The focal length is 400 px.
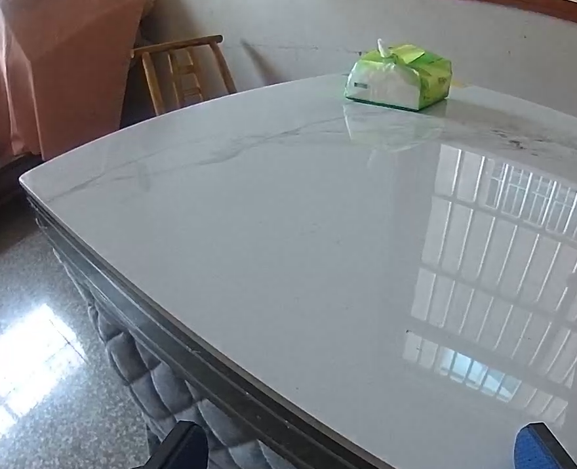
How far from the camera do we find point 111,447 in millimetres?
748

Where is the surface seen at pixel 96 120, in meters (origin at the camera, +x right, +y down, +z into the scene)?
(-0.984, -0.608, 1.836)

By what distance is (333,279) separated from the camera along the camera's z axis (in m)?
0.179

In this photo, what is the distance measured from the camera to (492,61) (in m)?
1.068

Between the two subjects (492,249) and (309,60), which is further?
(309,60)

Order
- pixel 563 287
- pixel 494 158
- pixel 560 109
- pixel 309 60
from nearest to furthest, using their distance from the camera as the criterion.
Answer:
pixel 563 287
pixel 494 158
pixel 560 109
pixel 309 60

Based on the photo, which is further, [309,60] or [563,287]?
[309,60]

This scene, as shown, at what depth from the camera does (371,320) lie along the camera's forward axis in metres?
0.156

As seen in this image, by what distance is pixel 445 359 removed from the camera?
13.6 centimetres

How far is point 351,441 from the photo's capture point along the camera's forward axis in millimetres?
111

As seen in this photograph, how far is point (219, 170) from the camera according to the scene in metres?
0.296

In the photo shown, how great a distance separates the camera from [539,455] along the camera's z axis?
7.8cm

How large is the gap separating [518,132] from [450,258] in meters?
0.314

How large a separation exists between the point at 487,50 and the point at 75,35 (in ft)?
5.643

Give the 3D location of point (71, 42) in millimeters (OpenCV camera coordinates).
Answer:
(-1043, -939, 1553)

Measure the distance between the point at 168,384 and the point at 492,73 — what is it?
48.17 inches

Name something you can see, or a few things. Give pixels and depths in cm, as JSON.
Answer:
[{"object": "tissue pack", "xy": [398, 76], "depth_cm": 43.5}, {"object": "table", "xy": [291, 234], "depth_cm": 21.5}]

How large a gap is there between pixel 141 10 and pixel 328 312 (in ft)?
7.094
